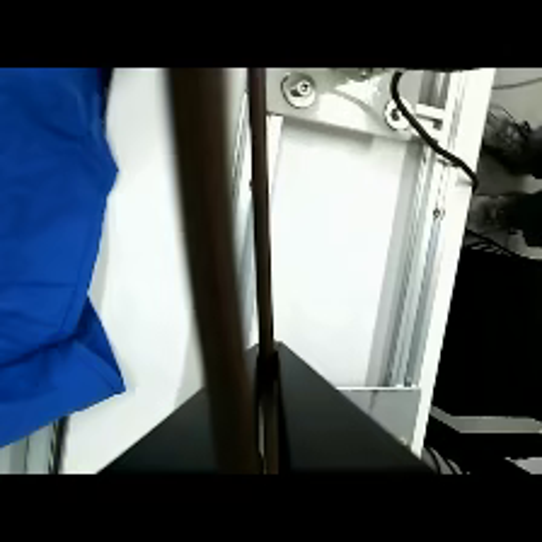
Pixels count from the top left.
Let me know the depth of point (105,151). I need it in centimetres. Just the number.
29.0
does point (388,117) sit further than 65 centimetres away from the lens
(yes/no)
No.
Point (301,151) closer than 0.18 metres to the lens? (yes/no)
No.
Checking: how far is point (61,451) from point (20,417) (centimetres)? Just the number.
3.8
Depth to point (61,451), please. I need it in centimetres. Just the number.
31.4
